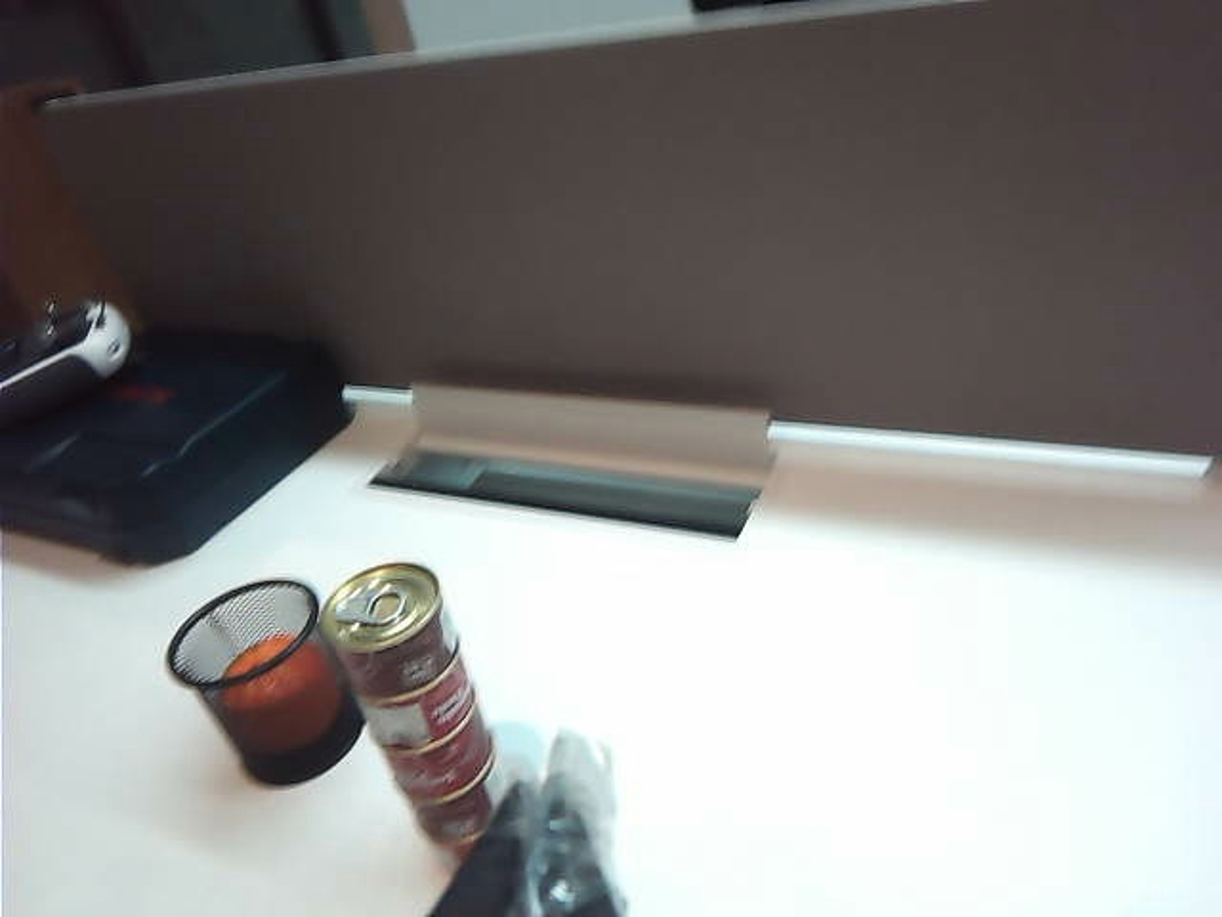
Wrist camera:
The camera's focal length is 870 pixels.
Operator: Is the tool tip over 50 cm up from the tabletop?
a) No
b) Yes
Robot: a
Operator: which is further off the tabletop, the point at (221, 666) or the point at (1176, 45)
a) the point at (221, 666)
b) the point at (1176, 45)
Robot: b
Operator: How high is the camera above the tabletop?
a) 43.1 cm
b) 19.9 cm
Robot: a
